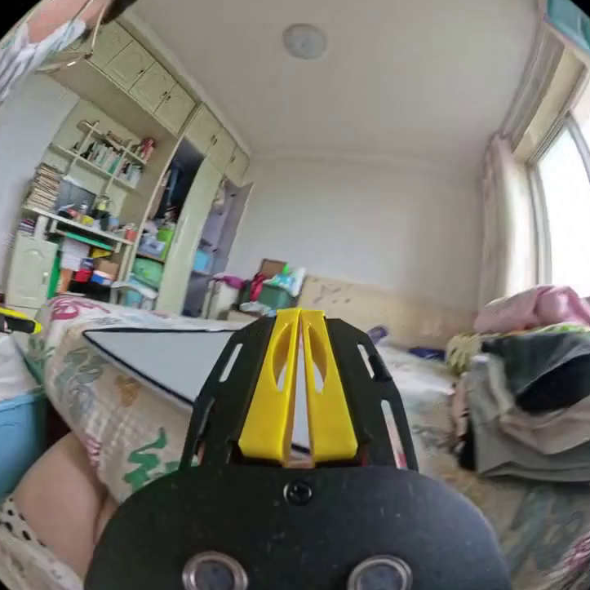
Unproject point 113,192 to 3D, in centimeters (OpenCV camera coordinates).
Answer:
(-232.9, -136.1, 231.3)

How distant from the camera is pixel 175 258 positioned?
9.468 ft

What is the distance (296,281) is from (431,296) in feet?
5.83

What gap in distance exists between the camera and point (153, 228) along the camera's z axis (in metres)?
2.61

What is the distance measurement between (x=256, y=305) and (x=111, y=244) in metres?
1.89

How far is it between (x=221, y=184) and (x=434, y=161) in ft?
11.12

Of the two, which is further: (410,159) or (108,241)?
(410,159)

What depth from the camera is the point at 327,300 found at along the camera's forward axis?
115.96 inches

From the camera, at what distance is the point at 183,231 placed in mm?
2913

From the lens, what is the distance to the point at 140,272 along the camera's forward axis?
2.48 m

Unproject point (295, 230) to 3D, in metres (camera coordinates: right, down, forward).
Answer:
(-0.005, -0.939, 3.324)

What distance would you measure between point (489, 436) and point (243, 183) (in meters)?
4.26

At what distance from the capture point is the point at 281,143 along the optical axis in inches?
136.16

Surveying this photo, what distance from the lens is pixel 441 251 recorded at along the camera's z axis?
276.0 cm

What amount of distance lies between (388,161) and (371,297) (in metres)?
2.25

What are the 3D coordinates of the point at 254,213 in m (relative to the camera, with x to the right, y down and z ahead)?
(-0.647, -1.294, 3.546)

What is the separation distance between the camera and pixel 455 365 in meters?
1.21

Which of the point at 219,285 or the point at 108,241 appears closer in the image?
the point at 108,241

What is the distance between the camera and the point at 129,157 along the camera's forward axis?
7.631 ft

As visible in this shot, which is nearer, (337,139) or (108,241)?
(108,241)

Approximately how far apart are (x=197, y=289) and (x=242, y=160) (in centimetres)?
231.6
